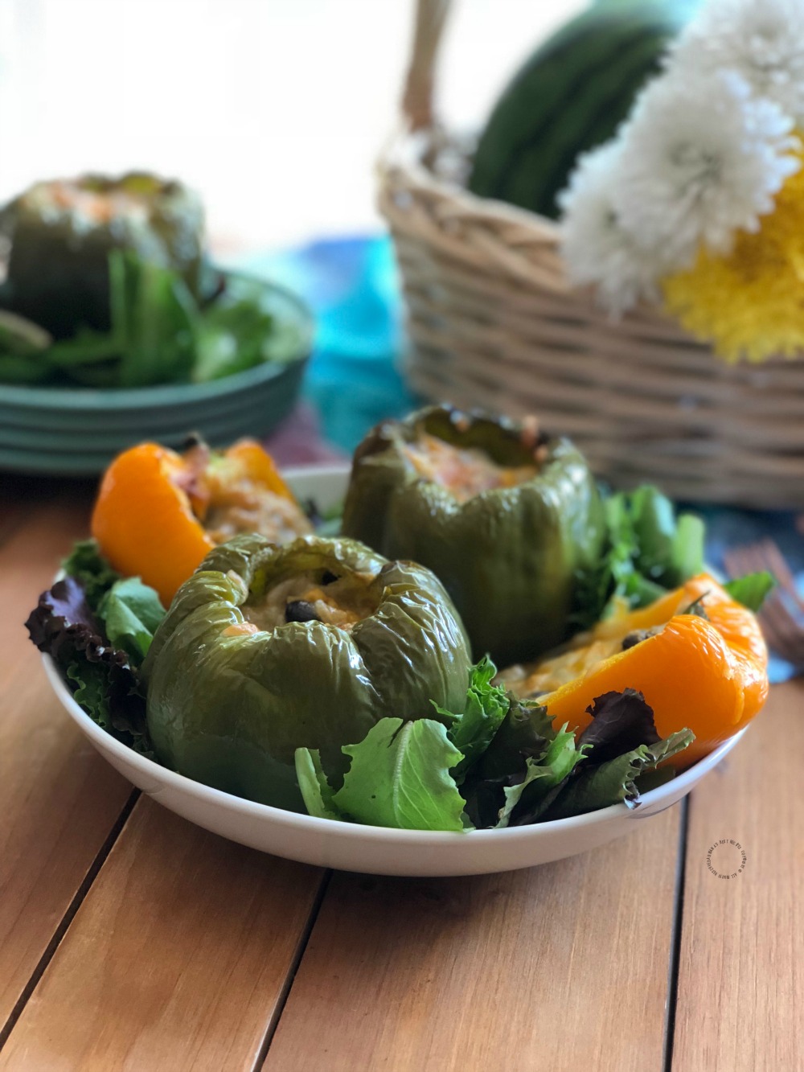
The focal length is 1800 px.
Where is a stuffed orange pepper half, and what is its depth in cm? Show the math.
Location: (662, 666)
Edges: (505, 681), (767, 655)
Size in the image = sqrt((767 - 505)^2 + (681 - 655)^2) = 263 px
True size: about 8.4 cm
Depth = focal length * true size / size in the image = 1800 * 8.4 / 263 = 57.5 cm
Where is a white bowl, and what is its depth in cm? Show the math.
Location: (375, 840)
Edges: (64, 707), (681, 798)
Size in the image = sqrt((681 - 64)^2 + (798 - 707)^2) = 624 px
True size: about 18.4 cm
Depth = focal length * true size / size in the image = 1800 * 18.4 / 624 = 53.1 cm
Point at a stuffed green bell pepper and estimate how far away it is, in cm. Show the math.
Location: (297, 660)
Edges: (149, 712), (452, 605)
Size in the image = sqrt((452 - 149)^2 + (712 - 605)^2) = 321 px
True size: about 9.7 cm
Depth = focal length * true size / size in the image = 1800 * 9.7 / 321 = 54.4 cm
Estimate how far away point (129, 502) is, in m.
0.648
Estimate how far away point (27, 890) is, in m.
0.561
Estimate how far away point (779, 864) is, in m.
0.601
